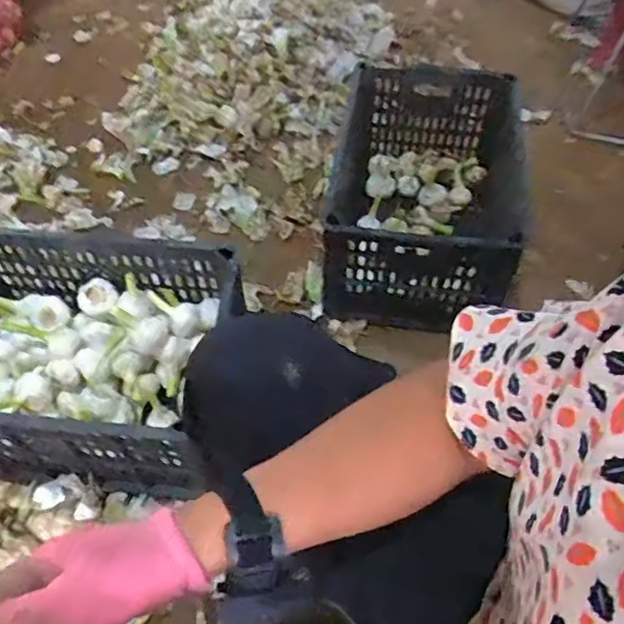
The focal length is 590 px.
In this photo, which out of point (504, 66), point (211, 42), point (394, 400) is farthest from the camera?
point (504, 66)

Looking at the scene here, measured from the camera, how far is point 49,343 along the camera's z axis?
853 mm

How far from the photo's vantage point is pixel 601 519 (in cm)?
25.0

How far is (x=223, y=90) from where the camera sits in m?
1.334

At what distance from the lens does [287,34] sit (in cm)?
134.9

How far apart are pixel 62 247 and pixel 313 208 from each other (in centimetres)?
50.9

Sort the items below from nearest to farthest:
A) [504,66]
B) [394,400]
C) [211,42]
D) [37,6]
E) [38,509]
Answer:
[394,400], [38,509], [211,42], [37,6], [504,66]

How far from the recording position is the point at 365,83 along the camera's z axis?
1153mm

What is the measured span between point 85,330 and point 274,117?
0.692 metres

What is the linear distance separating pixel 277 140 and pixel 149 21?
1.712 ft

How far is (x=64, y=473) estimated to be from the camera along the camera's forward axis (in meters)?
0.848

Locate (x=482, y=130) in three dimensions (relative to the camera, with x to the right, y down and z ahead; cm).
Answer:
(34.5, -36.7, 120.8)

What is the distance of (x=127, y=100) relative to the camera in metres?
1.352

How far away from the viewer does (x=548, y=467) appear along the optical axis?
1.031 ft

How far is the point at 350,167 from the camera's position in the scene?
49.36 inches

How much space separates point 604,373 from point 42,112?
1381 millimetres

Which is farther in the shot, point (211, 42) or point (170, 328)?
point (211, 42)

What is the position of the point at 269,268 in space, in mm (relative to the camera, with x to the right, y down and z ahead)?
(-84, -87, 1177)

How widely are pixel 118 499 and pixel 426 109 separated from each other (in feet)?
2.992

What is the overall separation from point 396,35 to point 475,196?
2.167 feet

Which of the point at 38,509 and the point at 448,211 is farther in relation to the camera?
the point at 448,211

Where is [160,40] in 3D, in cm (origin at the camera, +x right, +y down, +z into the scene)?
(-37.4, -66.8, 146.9)
